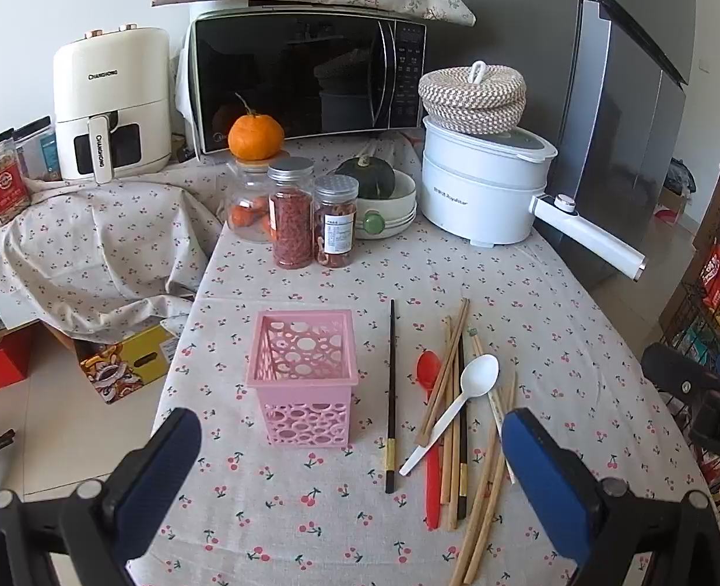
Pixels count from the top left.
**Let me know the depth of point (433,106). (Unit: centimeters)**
Approximately 47.7 cm.

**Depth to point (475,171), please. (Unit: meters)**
Approximately 0.496 m.

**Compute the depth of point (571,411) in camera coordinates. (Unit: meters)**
Approximately 0.329 m.

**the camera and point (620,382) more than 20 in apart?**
No.

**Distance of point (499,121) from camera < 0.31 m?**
No.

